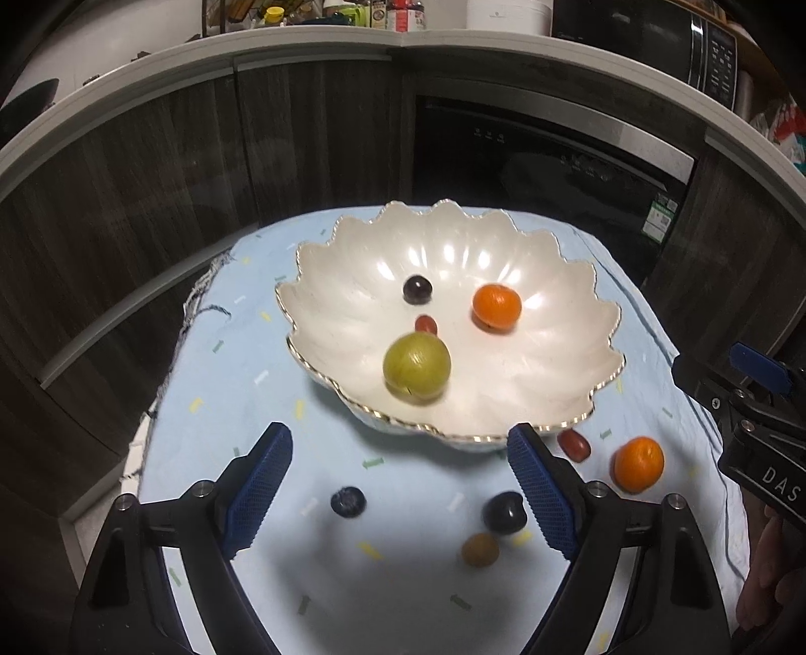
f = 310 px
If you set the blueberry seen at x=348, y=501 next to the yellow-green fruit seen at x=418, y=360 on a table, which would be smaller?
the blueberry
Is the scalloped white bowl seen at x=538, y=374 positioned on the right or on the left of the blueberry, as seen in the image?
right
The location of the blueberry seen at x=348, y=501: how do I move the yellow-green fruit seen at x=418, y=360 there, using the camera's left/right, up/down and forward/back? Answer in cm.
4.4 centimetres left / 8.7 centimetres down / 2.9 centimetres back
To get the scalloped white bowl seen at x=538, y=374 to the blueberry, which way does it have to go in the frame: down or up?
down
